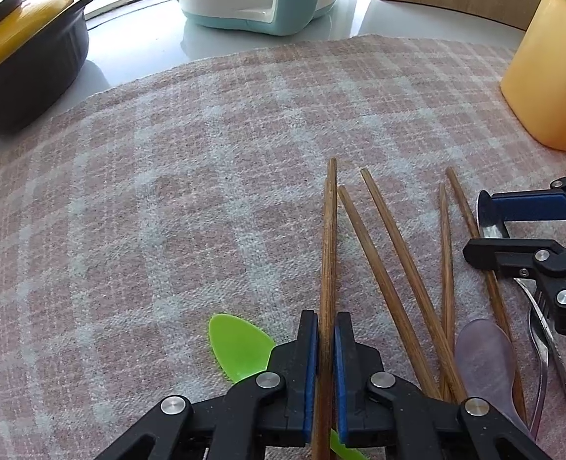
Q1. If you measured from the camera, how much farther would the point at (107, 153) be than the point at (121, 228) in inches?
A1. 0.9 inches

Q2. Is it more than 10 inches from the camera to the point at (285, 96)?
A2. Nope

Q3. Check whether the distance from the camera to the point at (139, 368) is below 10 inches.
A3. Yep

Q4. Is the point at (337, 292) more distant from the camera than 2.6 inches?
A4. Yep

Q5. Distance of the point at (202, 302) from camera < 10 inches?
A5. Yep

